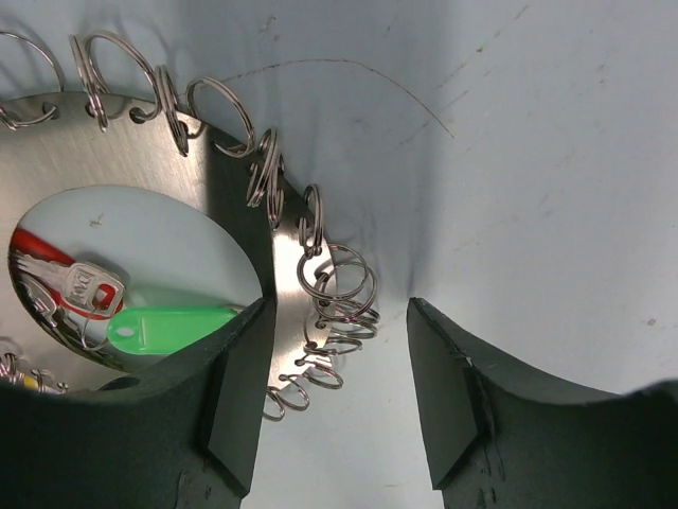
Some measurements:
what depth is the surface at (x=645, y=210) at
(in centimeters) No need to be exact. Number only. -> 14
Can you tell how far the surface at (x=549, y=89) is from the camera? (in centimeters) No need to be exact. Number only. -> 11
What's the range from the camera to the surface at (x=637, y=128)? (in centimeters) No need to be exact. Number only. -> 12
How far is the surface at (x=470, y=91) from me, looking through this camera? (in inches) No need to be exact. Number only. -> 4
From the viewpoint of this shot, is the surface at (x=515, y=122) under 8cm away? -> no
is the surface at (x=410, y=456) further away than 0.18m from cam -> yes
